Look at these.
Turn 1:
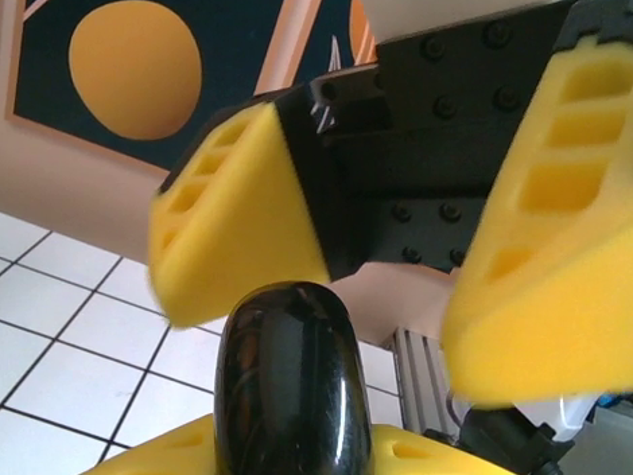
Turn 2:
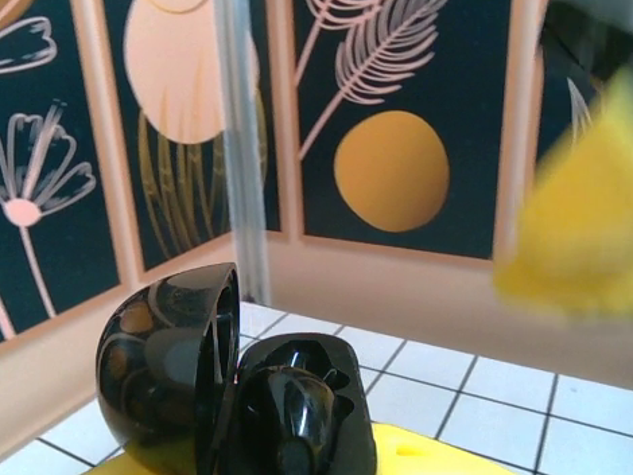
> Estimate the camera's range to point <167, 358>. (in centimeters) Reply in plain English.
Relative to the camera, point <167, 358> sits at a depth of 6.3 cm.
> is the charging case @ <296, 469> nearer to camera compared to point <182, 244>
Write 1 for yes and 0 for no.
1
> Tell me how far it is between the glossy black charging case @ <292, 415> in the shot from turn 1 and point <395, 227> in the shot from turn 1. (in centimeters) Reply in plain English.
The 3D distance between the glossy black charging case @ <292, 415> in the shot from turn 1 and point <395, 227> in the shot from turn 1 comes to 11.2 cm.
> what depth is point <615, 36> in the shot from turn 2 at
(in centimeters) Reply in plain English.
Point <615, 36> in the shot from turn 2 lies at roughly 19.3 cm from the camera.
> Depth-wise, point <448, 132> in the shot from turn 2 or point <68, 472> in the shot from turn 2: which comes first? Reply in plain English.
The nearer to the camera, of point <448, 132> in the shot from turn 2 and point <68, 472> in the shot from turn 2, is point <68, 472> in the shot from turn 2.
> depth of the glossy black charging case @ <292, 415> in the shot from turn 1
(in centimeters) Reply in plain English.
The distance from the camera to the glossy black charging case @ <292, 415> in the shot from turn 1 is 6.1 cm.
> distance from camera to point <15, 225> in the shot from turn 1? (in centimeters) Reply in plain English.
Point <15, 225> in the shot from turn 1 is at a depth of 68.3 cm.
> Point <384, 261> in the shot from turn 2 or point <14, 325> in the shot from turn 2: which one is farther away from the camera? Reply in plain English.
Of the two, point <384, 261> in the shot from turn 2 and point <14, 325> in the shot from turn 2, the farther is point <384, 261> in the shot from turn 2.
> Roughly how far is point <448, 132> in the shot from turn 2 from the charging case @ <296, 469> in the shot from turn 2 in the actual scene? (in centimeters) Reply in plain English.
The straight-line distance between point <448, 132> in the shot from turn 2 and the charging case @ <296, 469> in the shot from turn 2 is 72.1 cm.
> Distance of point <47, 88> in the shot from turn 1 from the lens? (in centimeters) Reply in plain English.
Point <47, 88> in the shot from turn 1 is at a depth of 70.5 cm.
